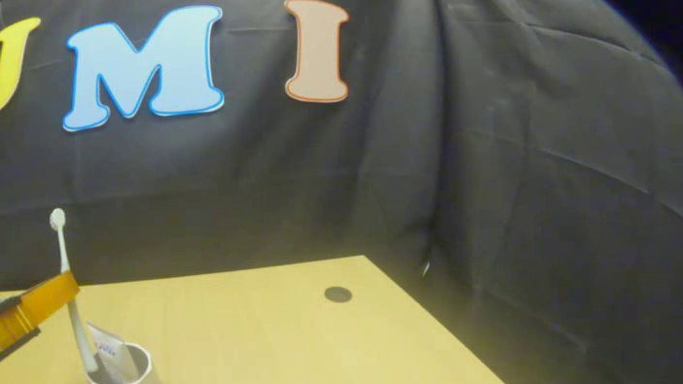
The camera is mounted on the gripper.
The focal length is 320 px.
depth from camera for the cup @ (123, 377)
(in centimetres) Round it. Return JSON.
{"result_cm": 21}
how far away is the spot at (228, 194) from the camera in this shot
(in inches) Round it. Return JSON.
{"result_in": 25}
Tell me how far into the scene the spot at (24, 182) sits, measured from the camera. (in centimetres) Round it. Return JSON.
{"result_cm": 43}
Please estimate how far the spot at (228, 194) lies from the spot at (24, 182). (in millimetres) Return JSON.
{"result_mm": 491}
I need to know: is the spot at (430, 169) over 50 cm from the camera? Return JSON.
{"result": true}
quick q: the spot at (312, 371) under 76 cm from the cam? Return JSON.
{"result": true}
